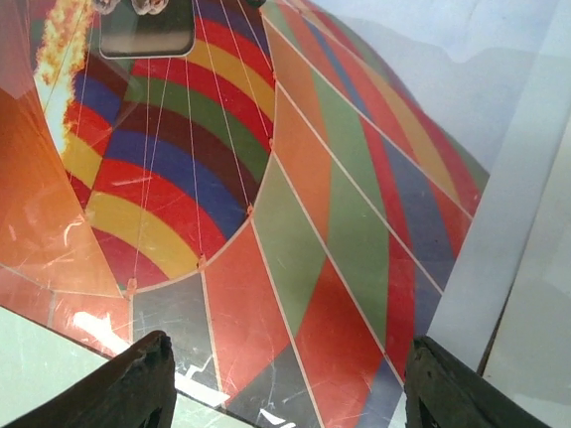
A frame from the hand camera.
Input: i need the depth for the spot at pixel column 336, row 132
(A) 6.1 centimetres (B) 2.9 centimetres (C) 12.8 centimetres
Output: C
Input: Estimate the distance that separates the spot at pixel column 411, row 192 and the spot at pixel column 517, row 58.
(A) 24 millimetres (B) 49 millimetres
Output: B
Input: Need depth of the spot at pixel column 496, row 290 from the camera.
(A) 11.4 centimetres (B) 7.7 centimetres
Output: A
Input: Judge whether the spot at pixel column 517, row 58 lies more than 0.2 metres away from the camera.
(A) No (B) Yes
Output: A
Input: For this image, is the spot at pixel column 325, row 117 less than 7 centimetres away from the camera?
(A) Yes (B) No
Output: B
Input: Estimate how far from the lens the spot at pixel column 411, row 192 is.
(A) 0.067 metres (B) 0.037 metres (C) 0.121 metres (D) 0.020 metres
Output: C
